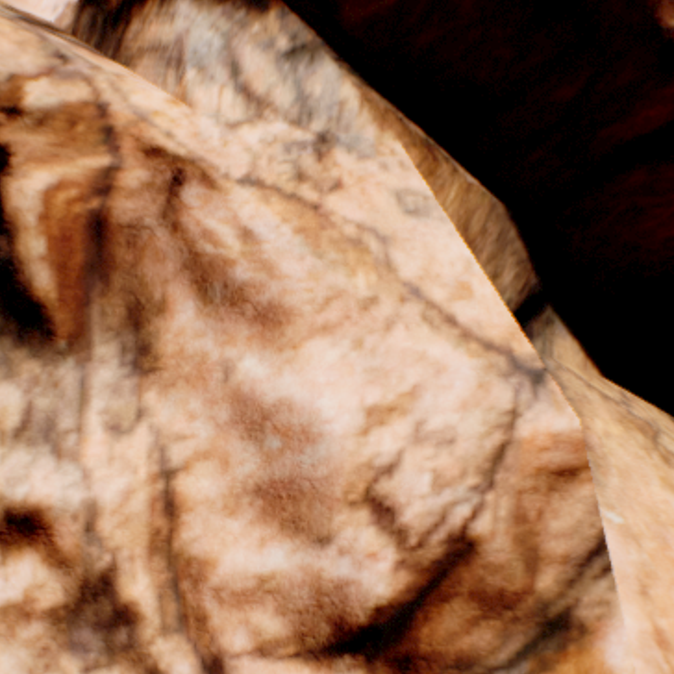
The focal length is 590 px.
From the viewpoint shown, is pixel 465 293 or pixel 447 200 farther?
pixel 447 200

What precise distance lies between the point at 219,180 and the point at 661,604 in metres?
4.47

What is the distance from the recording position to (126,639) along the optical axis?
3664 millimetres

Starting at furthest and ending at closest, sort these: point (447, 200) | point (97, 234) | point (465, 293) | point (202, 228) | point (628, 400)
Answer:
1. point (628, 400)
2. point (447, 200)
3. point (465, 293)
4. point (202, 228)
5. point (97, 234)

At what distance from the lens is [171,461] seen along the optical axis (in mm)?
3767

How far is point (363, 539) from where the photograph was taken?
3.77 metres

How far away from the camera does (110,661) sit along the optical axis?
12.0 ft

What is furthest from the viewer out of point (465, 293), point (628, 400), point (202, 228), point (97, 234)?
point (628, 400)

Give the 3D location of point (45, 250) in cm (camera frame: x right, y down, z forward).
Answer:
(-181, -51, 361)

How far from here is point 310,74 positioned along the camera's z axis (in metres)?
4.96

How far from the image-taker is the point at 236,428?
3807mm

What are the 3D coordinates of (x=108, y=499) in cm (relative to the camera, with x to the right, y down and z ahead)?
(-153, 109, 372)

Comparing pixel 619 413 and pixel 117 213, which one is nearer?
pixel 117 213

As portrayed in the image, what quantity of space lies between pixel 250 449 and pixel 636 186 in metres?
4.30

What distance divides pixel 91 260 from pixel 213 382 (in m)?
1.07

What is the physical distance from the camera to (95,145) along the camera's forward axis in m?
4.06

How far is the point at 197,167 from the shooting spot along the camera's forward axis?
14.5ft

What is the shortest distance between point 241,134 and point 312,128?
0.56 m

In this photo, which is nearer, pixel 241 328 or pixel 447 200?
pixel 241 328

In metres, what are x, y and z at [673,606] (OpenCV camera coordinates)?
(2.44, 1.99, 4.33)

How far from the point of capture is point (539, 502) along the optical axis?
3.82m

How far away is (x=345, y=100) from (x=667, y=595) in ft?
14.7

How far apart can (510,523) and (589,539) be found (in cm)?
48
